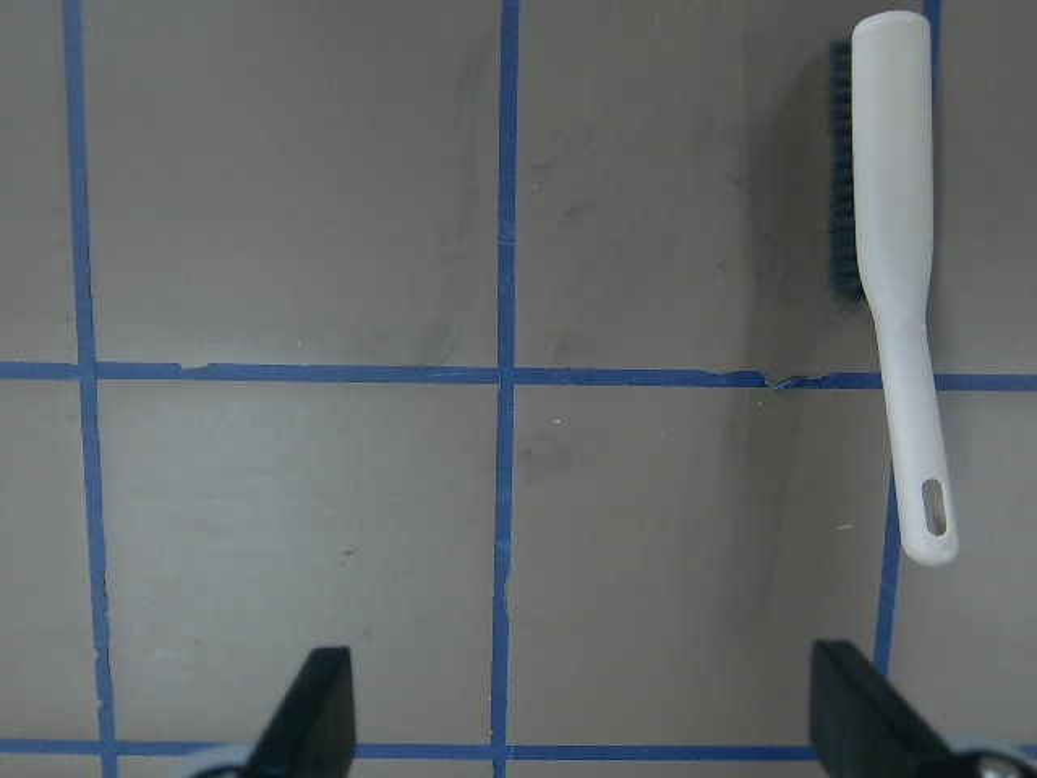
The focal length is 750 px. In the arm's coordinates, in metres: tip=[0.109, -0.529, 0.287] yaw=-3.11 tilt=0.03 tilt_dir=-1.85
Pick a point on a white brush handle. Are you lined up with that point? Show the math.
White brush handle: pixel (891, 72)
Going straight down, the gripper lands at: (540, 453)
Gap right in the image ≈ 0.176 m
Gap up in the image ≈ 0.199 m
Image right, in the arm's axes = (cos(yaw), sin(yaw)) = (cos(-3.11), sin(-3.11)) = (-1.000, -0.032)
Image up, in the arm's axes = (-sin(yaw), cos(yaw)) = (0.032, -1.000)
Move = gap right × image right + gap up × image up = 0.176 × (-1.000, -0.032) + 0.199 × (0.032, -1.000) = (-0.170, -0.205) m
Target = tip + move = (0.109, -0.529) + (-0.170, -0.205) = (-0.061, -0.734) m
Distance to move = √((-0.170)² + (-0.205)²) = 0.266 m
Lined up (within 0.02 m)? 0.266 ≥ 0.02, so no
